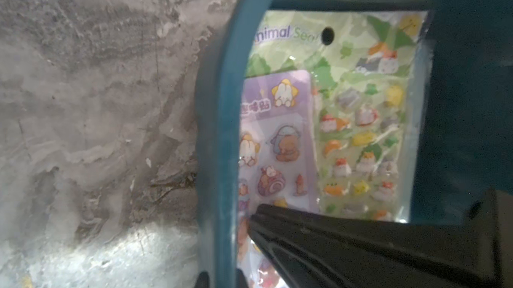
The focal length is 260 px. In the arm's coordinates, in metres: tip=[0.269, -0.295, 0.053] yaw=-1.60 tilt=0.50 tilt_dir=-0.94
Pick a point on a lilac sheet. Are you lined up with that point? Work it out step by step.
Lilac sheet: at (277, 140)
Going straight down, the gripper lands at: (191, 230)
Error right in the picture ≈ 0.041 m
Error up in the picture ≈ 0.043 m
Picture right, in the arm's axes = (cos(yaw), sin(yaw)) = (cos(-1.60), sin(-1.60)) = (-0.029, -1.000)
Picture up, in the arm's axes = (-sin(yaw), cos(yaw)) = (1.000, -0.029)
Move = error right · picture right + error up · picture up = 0.041 · (-0.029, -1.000) + 0.043 · (1.000, -0.029) = (0.042, -0.042) m
Target = tip + move = (0.269, -0.295) + (0.042, -0.042) = (0.311, -0.337) m
Distance to move = √(0.042² + (-0.042)²) = 0.059 m
Lined up (within 0.02 m)? 0.059 ≥ 0.02, so no
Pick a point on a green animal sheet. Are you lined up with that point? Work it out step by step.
Green animal sheet: at (364, 123)
Going straight down, the gripper lands at: (191, 230)
Error right in the picture ≈ 0.090 m
Error up in the picture ≈ 0.049 m
Picture right, in the arm's axes = (cos(yaw), sin(yaw)) = (cos(-1.60), sin(-1.60)) = (-0.029, -1.000)
Picture up, in the arm's axes = (-sin(yaw), cos(yaw)) = (1.000, -0.029)
Move = error right · picture right + error up · picture up = 0.090 · (-0.029, -1.000) + 0.049 · (1.000, -0.029) = (0.046, -0.091) m
Target = tip + move = (0.269, -0.295) + (0.046, -0.091) = (0.315, -0.386) m
Distance to move = √(0.046² + (-0.091)²) = 0.102 m
Lined up (within 0.02 m)? 0.102 ≥ 0.02, so no
